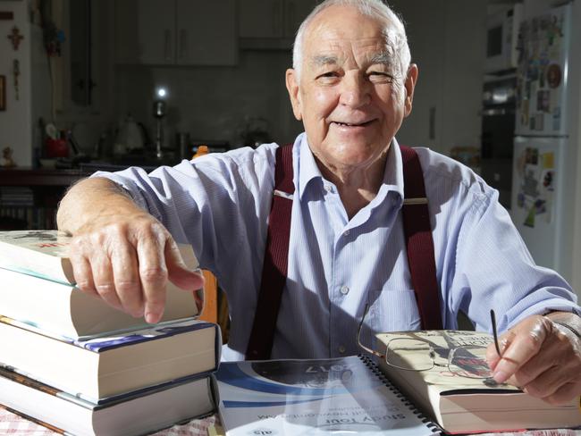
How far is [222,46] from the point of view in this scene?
17.5 feet

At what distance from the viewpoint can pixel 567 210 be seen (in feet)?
11.4

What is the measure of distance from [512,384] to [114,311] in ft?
1.46

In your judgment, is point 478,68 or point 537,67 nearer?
point 537,67

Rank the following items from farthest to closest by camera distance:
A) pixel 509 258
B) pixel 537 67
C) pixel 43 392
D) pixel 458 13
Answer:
pixel 458 13 > pixel 537 67 > pixel 509 258 > pixel 43 392

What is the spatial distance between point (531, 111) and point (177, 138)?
287 cm

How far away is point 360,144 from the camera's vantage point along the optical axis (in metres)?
1.26

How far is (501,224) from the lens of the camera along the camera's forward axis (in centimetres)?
126

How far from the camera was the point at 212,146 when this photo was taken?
5.18 metres

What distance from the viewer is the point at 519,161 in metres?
3.92

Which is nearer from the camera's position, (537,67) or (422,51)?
(537,67)

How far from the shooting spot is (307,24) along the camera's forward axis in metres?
1.31

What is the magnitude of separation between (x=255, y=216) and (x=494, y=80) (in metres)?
3.44

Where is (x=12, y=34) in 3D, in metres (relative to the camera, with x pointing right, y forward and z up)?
(-1.53, 3.77, 1.01)

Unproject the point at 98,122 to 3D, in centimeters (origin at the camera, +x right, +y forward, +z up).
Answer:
(-148, 529, 73)

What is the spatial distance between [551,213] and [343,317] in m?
2.62

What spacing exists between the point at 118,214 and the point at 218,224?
51 centimetres

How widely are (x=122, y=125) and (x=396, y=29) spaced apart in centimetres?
431

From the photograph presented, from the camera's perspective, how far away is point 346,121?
1.26 metres

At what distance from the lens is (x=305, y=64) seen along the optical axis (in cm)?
130

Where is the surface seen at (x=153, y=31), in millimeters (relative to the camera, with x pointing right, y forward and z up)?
(-1067, 5324, 1449)

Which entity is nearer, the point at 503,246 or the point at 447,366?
the point at 447,366

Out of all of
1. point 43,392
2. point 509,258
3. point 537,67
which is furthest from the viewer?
point 537,67
